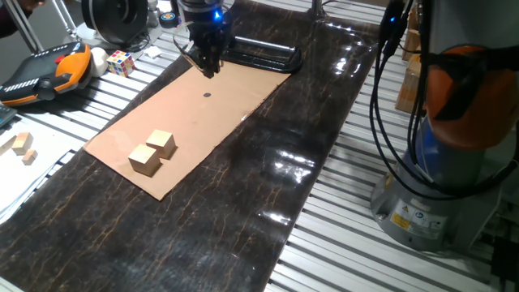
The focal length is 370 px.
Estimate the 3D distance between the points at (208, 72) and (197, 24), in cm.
13.1
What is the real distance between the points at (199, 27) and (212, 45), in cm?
7.6
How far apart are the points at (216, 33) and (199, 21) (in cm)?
6.6
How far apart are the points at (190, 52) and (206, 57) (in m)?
0.05
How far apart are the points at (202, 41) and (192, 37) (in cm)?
2.1
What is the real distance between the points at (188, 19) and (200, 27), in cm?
2.7
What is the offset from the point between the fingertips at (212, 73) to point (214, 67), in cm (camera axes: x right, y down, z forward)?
0.5, -1.3, 0.2
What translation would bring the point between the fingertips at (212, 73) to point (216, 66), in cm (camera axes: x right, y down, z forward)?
1.0, -1.4, -0.4
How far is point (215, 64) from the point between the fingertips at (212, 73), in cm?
2.2
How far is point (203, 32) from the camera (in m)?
0.72
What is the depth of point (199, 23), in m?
0.71
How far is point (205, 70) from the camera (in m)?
0.82
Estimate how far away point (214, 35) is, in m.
0.77
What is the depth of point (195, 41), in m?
0.74
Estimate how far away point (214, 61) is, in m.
0.84
